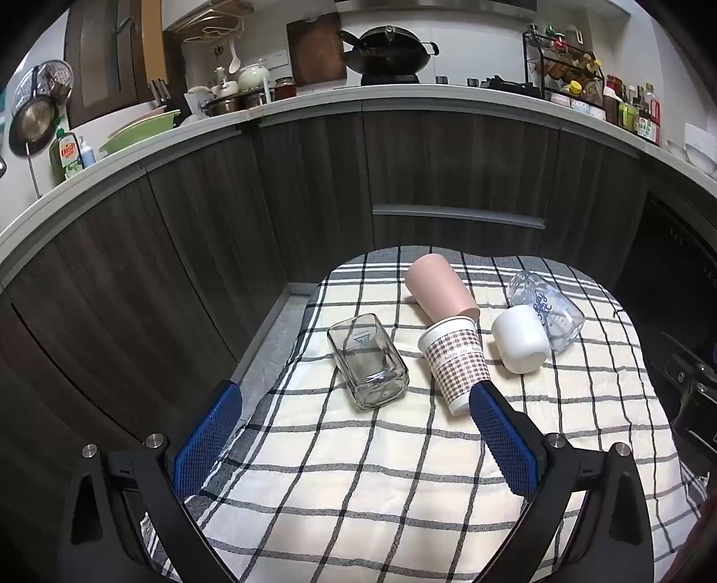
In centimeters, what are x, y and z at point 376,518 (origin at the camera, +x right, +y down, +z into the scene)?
(1.9, 20.0, 20.0)

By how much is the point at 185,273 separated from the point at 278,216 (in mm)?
459

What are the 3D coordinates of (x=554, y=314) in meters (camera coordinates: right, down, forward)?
(0.259, 0.013, 0.291)

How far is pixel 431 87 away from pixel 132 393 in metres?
1.04

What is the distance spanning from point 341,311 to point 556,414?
0.34m

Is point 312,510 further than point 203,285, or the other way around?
point 203,285

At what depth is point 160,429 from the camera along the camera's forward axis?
1.659 feet

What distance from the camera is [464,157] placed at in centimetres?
68.0

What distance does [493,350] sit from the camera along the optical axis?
0.34 meters

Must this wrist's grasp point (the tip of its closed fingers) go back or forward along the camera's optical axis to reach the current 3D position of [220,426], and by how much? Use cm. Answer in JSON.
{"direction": "back", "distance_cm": 5.0}

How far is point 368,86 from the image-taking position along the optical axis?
1.902ft

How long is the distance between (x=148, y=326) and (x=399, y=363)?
554mm

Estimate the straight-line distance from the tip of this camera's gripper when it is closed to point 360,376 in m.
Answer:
0.14

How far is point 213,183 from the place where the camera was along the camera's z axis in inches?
25.40

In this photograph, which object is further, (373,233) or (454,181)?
(373,233)

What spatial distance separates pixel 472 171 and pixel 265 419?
81.2 centimetres

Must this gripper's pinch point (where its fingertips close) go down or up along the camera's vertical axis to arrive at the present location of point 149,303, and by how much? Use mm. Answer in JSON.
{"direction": "up", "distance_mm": 35}

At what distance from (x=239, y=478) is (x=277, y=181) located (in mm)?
893

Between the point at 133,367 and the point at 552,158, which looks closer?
the point at 133,367

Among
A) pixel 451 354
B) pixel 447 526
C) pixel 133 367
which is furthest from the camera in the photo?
pixel 133 367

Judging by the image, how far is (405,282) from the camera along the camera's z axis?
40.4 centimetres

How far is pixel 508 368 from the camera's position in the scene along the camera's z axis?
0.963ft

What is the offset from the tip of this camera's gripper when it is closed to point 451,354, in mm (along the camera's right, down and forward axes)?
(100, 19, 143)

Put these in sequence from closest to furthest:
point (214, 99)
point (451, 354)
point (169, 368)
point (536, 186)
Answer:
1. point (451, 354)
2. point (169, 368)
3. point (536, 186)
4. point (214, 99)

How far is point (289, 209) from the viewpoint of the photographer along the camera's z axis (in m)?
0.93

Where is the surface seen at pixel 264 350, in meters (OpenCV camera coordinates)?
(-0.350, 0.179, 1.002)

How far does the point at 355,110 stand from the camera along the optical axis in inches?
25.71
